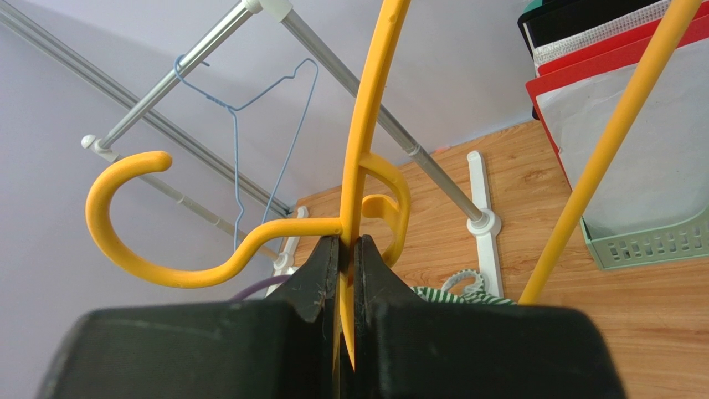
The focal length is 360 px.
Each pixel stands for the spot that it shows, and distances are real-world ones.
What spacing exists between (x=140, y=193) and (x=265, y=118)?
1.219 feet

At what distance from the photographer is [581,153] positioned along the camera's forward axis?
0.422 meters

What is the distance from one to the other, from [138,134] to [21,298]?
0.450m

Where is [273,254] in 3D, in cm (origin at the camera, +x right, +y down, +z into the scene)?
(-21.5, 15.8, 100.3)

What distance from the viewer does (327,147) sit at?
3.205 ft

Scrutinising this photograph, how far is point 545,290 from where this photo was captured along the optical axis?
559 millimetres

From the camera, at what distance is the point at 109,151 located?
2.302 feet

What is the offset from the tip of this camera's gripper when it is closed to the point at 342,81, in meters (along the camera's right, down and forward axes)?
(-0.009, -0.165, 0.301)

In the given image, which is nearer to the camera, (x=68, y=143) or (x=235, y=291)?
(x=68, y=143)

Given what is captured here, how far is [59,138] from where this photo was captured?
2.627 ft

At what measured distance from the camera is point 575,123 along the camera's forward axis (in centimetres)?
39.8

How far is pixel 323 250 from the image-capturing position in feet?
0.385

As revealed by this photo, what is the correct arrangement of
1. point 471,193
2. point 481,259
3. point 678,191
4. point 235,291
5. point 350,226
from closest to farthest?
point 350,226 < point 678,191 < point 481,259 < point 471,193 < point 235,291

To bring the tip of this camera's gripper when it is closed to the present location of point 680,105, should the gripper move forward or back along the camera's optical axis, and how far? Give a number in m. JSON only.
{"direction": "forward", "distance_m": 0.200}

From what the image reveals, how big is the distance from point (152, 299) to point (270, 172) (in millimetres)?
474

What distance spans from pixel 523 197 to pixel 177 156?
2.938 feet

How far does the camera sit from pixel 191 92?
2.952 feet

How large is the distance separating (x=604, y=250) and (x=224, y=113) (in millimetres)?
873

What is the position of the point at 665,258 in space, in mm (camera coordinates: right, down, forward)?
(426, 81, 476)

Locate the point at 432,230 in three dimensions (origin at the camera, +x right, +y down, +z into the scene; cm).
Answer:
(17.9, 7.0, 76.9)

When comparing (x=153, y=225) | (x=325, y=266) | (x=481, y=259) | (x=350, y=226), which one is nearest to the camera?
(x=325, y=266)

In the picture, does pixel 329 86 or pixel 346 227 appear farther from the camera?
pixel 329 86

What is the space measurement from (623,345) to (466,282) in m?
0.240

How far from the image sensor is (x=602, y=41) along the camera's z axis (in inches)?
13.65

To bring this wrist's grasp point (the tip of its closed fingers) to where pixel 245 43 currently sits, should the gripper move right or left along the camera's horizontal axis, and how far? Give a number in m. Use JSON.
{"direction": "left", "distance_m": 0.222}

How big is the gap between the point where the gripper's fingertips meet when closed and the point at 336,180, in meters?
0.943

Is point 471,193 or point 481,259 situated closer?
point 481,259
